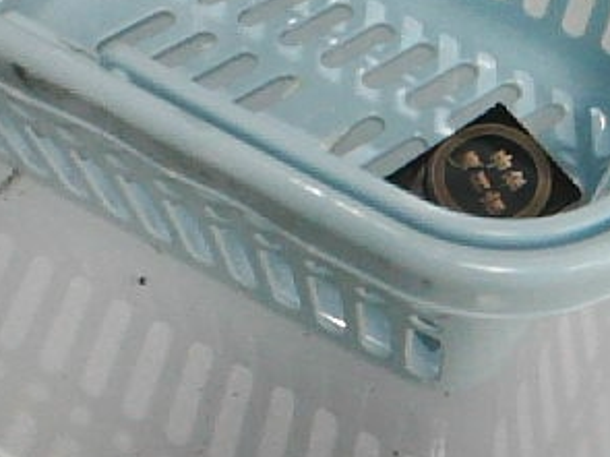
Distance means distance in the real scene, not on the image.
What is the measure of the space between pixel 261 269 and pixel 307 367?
6.0 centimetres

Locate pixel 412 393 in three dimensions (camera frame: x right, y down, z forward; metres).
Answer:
(0.043, 0.066, 0.400)

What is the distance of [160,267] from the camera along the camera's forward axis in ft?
1.407

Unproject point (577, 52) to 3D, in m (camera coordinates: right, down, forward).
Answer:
(0.120, -0.077, 0.445)

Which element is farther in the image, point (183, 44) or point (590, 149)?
point (183, 44)

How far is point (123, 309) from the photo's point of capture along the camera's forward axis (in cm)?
42.1

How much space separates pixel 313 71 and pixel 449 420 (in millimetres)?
169

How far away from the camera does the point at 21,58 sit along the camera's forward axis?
250 millimetres

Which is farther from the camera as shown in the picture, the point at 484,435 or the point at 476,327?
the point at 484,435

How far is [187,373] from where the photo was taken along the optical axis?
0.408 meters

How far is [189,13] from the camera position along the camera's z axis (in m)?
0.480

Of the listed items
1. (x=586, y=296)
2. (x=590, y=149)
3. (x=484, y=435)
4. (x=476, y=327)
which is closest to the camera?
(x=586, y=296)

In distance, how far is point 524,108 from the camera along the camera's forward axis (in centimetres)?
45.0

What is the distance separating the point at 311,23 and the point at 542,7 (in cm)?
10.5

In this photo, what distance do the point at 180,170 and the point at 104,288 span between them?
0.620 feet

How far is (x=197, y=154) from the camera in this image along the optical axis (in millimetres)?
237

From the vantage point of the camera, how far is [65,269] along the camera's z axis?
43.0 cm

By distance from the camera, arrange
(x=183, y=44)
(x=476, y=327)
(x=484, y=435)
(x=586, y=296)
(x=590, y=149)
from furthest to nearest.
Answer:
1. (x=183, y=44)
2. (x=590, y=149)
3. (x=484, y=435)
4. (x=476, y=327)
5. (x=586, y=296)

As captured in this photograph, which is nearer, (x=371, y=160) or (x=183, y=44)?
(x=371, y=160)

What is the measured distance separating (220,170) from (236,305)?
189 mm

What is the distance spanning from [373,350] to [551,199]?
9.4 centimetres

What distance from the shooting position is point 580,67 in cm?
44.8

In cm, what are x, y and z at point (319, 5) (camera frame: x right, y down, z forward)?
(0.7, -10.3, 48.0)
